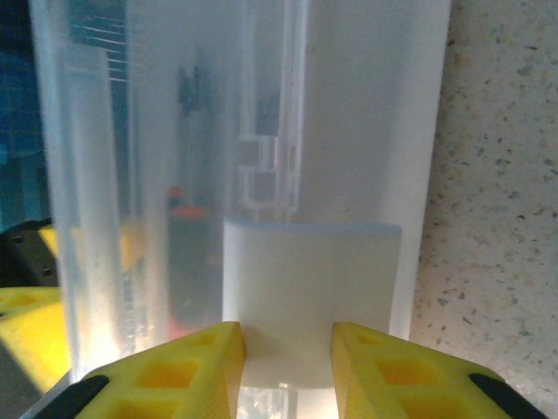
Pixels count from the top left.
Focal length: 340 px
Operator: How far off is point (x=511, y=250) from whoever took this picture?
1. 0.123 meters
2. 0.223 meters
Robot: 1.
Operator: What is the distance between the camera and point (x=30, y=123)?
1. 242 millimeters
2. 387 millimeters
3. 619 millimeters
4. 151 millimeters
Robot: 3.
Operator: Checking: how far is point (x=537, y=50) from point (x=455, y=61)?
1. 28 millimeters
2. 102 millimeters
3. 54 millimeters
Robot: 1.
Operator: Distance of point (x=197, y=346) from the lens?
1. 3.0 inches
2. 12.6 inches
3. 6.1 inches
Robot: 1.
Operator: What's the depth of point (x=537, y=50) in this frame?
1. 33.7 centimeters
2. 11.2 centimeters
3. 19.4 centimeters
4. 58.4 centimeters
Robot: 2.
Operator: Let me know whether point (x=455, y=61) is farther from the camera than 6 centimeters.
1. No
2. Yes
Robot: 2.
